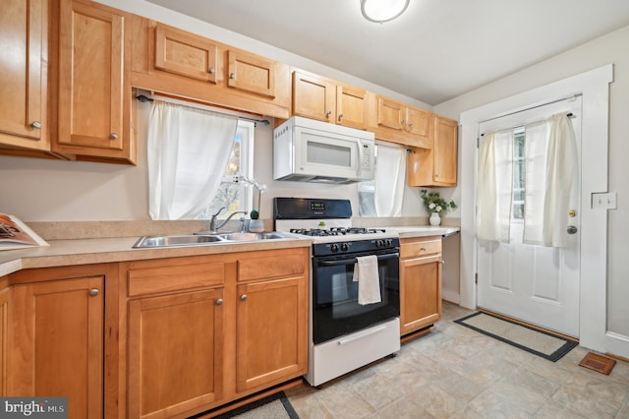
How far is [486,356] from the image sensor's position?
78.7 inches

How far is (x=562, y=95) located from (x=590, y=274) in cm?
157

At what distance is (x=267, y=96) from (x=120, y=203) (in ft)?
4.03

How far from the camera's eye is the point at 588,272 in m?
2.14

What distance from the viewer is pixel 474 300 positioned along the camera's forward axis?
2.95m

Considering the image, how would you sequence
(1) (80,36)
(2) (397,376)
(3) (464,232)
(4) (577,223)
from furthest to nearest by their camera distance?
(3) (464,232)
(4) (577,223)
(2) (397,376)
(1) (80,36)

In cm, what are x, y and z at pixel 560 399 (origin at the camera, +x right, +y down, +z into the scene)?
(148, 114, 154)

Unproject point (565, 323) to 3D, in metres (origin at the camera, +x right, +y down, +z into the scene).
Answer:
(2.25, 1.02, 2.30)

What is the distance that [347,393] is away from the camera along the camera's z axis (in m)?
1.59

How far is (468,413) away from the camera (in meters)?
1.44

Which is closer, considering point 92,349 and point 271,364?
point 92,349

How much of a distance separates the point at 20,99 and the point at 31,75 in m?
0.14

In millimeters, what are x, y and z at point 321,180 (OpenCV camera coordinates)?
(68, -266, 2355)

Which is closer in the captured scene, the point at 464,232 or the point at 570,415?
the point at 570,415

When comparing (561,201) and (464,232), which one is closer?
(561,201)

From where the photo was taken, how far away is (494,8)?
1.79m

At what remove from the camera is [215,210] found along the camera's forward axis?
2.08 meters

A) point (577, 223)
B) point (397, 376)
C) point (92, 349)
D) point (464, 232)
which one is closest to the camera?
point (92, 349)

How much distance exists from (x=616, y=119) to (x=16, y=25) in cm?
380

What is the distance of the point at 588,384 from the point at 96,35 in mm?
3619

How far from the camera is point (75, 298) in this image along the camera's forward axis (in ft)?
3.56

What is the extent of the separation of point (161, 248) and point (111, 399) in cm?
69

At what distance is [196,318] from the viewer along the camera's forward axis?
4.31ft
